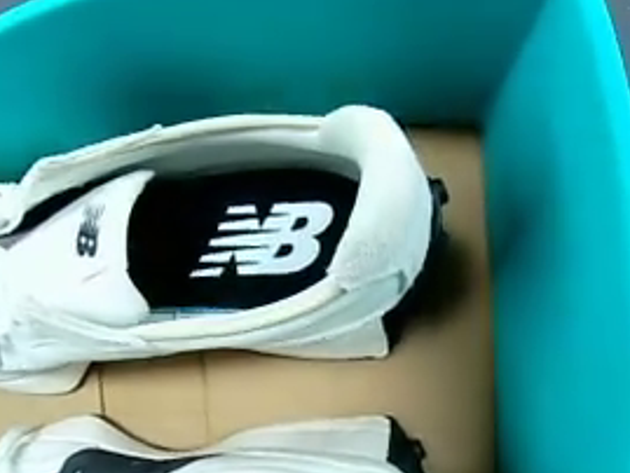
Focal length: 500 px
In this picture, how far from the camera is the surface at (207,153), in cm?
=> 18.3 cm.
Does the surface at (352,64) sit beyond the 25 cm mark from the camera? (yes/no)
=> No.
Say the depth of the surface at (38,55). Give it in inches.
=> 6.4 in.
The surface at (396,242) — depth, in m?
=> 0.131 m.
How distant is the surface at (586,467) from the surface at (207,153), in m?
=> 0.167 m.
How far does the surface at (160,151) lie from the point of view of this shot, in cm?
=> 17.3 cm.
